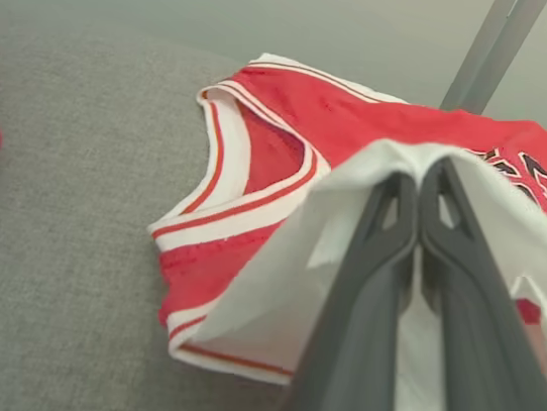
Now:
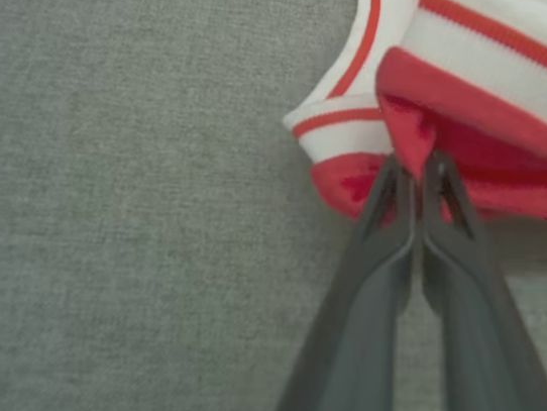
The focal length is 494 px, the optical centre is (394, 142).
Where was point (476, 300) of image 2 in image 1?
on the gripper
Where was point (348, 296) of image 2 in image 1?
on the gripper
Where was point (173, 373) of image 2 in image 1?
out of view
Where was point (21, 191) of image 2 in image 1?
out of view
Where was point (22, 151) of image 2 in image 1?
out of view
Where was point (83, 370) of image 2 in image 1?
out of view
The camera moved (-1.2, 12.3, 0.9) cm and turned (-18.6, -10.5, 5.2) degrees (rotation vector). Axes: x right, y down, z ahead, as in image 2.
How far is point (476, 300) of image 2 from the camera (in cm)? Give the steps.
Match in image 1: it moves with the camera, so can't triangulate
Depth ≈ 7.0 cm
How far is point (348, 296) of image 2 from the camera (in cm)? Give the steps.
Match in image 1: it moves with the camera, so can't triangulate
Depth ≈ 6.9 cm
